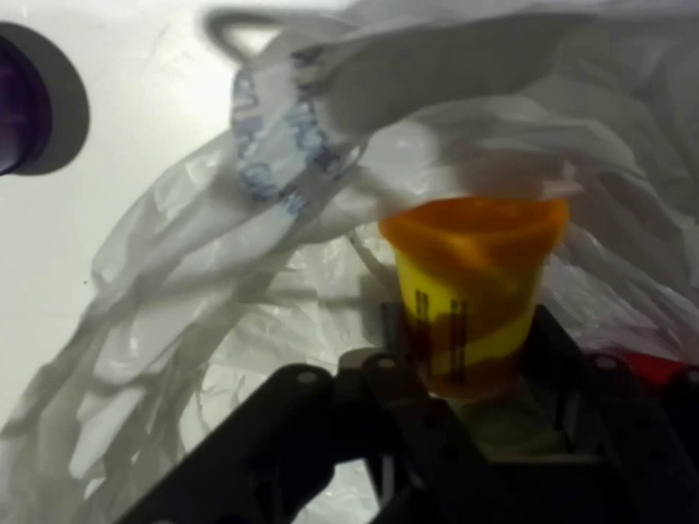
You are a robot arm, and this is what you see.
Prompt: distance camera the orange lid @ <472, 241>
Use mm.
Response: Approximately 125 millimetres.

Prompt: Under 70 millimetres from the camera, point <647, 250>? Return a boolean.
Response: False

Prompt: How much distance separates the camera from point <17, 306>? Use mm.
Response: Approximately 202 millimetres.

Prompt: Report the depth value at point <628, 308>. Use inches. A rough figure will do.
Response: Approximately 7 inches.

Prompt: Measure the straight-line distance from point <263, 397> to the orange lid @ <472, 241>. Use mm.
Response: Approximately 59 millimetres.

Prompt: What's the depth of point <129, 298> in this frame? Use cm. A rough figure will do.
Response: Approximately 14 centimetres.

